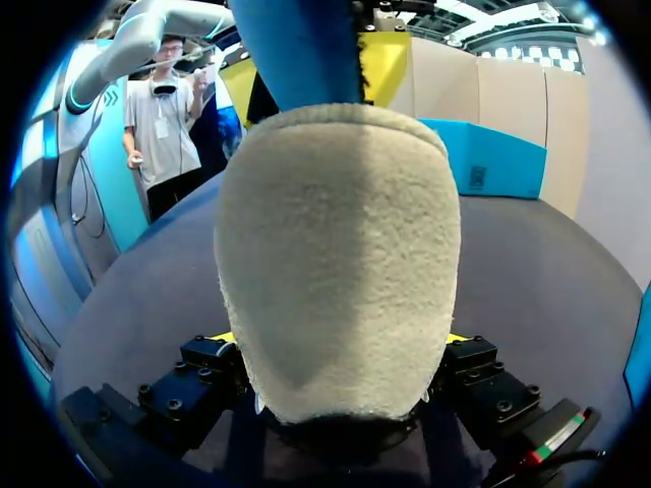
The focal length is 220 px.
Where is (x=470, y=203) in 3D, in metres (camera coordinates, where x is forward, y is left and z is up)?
(0.318, -0.227, 0.081)

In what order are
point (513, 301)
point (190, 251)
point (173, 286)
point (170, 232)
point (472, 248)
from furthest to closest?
point (170, 232), point (190, 251), point (472, 248), point (173, 286), point (513, 301)

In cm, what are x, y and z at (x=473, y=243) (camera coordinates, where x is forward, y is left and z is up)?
(21.6, -15.6, 0.8)

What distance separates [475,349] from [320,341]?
0.060 m

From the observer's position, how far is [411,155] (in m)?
0.044

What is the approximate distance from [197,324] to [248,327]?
127 mm

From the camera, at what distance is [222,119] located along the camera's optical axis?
1.535 m

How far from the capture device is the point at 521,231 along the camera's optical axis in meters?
0.237

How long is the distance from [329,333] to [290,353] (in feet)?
0.042

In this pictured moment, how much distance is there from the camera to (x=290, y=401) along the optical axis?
0.055 meters

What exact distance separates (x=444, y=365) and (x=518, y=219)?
0.348 m

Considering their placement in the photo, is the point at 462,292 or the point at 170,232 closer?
the point at 462,292

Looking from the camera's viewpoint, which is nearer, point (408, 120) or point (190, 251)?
point (408, 120)

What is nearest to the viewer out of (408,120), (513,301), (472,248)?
(408,120)

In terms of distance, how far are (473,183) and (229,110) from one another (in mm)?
2088

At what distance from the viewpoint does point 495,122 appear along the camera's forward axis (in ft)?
4.786

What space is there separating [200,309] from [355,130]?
0.594 feet

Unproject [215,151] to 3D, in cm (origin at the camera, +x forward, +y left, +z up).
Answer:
(157.4, 114.7, 90.1)

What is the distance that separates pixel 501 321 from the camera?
0.406 ft

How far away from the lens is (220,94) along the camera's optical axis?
1.221 metres

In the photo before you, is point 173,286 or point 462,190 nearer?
point 173,286

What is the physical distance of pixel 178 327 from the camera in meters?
0.131

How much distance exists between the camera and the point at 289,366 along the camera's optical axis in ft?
0.172
